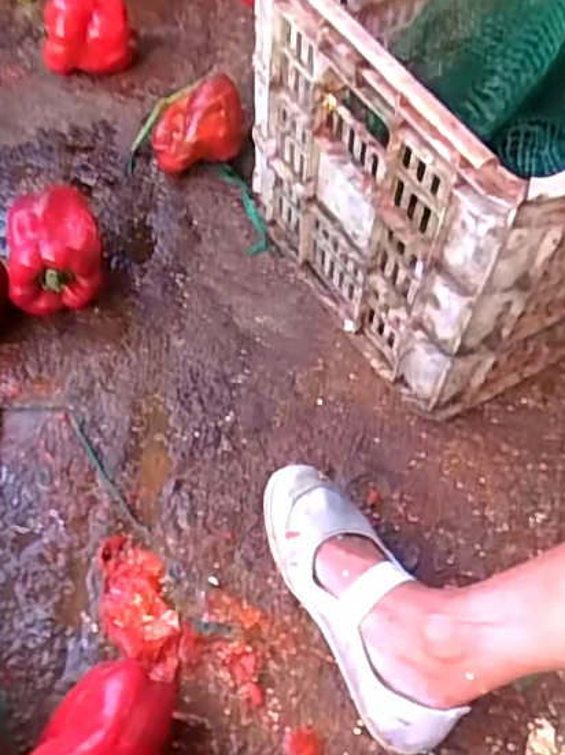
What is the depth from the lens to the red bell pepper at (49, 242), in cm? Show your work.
Edge pixels: (54, 184), (53, 314)
Actual size across the view ≈ 12.9 cm
Apparent size = √((54 − 53)² + (314 − 184)²) = 130 px
Focal length ≈ 770 px
Depth = focal length × actual size / apparent size = 770 × 12.9 / 130 = 76.4 cm
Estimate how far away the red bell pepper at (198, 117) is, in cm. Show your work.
Edge pixels: (214, 73), (214, 164)
Actual size across the view ≈ 9.8 cm
Apparent size = 164 − 73 = 91 px
Depth = focal length × actual size / apparent size = 770 × 9.8 / 91 = 82.9 cm
